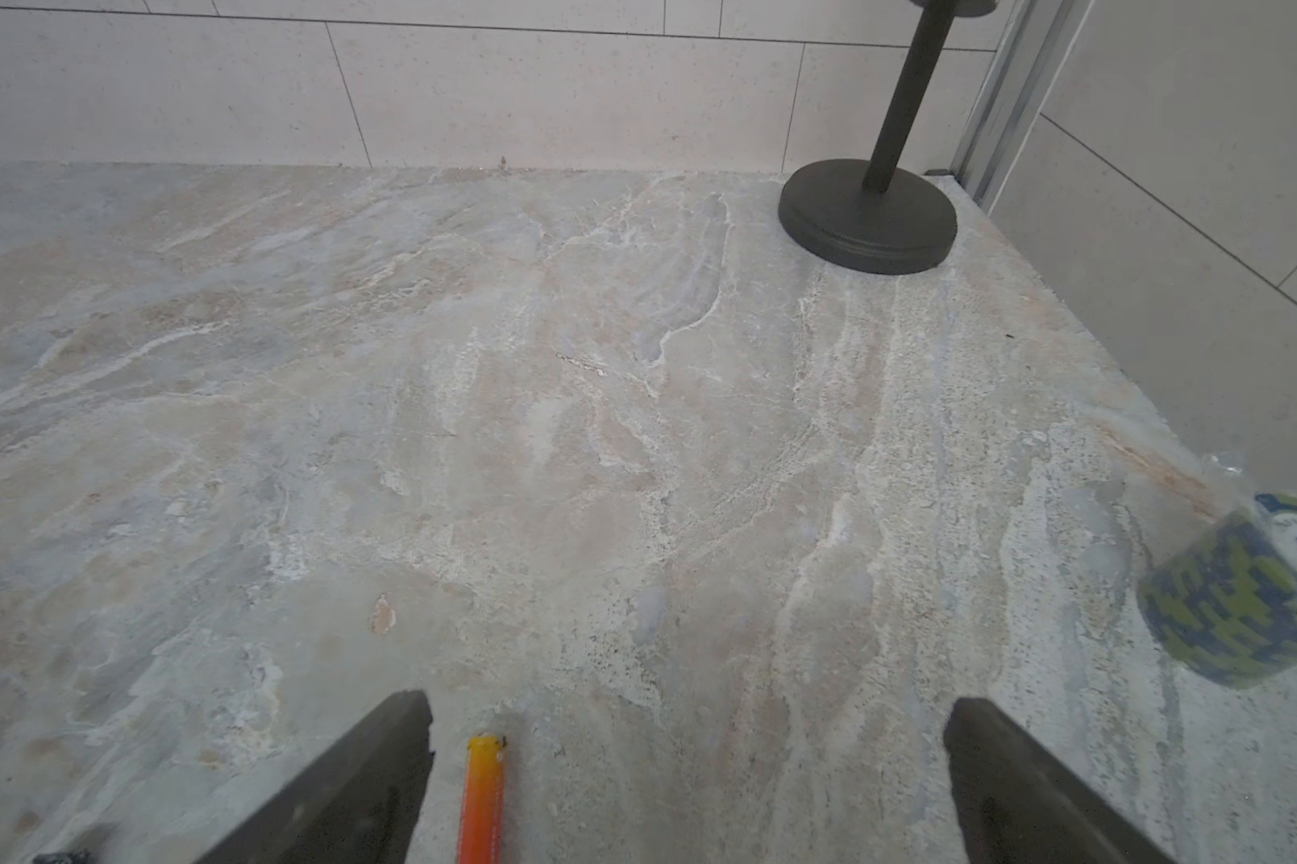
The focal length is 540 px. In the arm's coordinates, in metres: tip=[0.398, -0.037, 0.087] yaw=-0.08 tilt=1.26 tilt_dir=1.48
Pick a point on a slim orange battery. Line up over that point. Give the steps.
Slim orange battery: pixel (486, 748)
Spot straight below the gripper: (676, 823)
Gap right in the picture ≈ -0.053 m
Gap up in the picture ≈ 0.013 m
Picture right, in the arm's axes = (cos(yaw), sin(yaw)) = (cos(-0.08), sin(-0.08)) = (0.997, -0.080)
Picture up, in the arm's axes = (-sin(yaw), cos(yaw)) = (0.080, 0.997)
Move = gap right × picture right + gap up × picture up = -0.053 × (0.997, -0.080) + 0.013 × (0.080, 0.997) = (-0.052, 0.017) m
Target = tip + move = (0.398, -0.037) + (-0.052, 0.017) = (0.346, -0.020) m
Distance to move = √((-0.052)² + 0.017²) = 0.055 m
Lined up before the move (within 0.02 m)? 0.055 ≥ 0.02, so no
